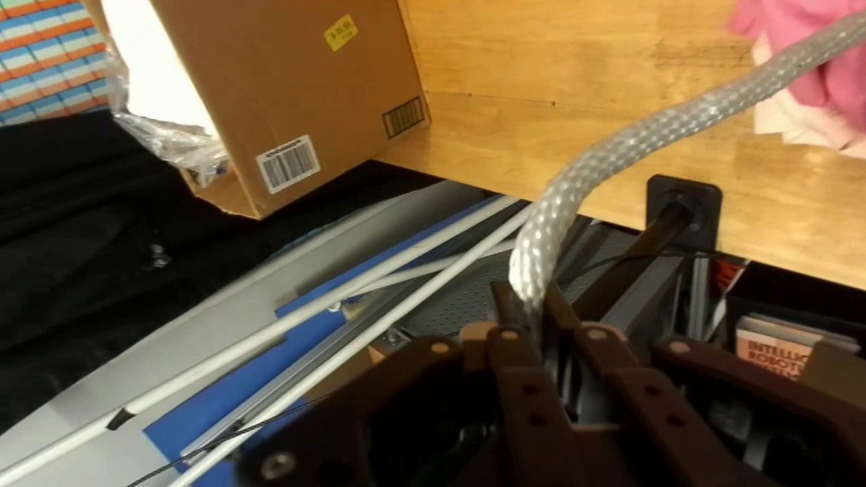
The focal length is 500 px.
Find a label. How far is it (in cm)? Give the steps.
Position in the image: (289, 161)
Edges: (263, 175), (314, 152)
Span in the image = √((314 - 263)² + (175 - 152)²) = 56 px
True span ≈ 7.3 cm
Depth = focal length × true span / span in the image = 500 × 7.3 / 56 = 65.2 cm
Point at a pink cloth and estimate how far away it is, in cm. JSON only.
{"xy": [831, 86], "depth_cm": 37.2}
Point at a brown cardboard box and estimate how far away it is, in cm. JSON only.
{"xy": [302, 70], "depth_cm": 61.0}
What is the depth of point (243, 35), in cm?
55.5
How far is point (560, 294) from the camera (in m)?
0.15
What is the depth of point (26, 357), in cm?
83.2
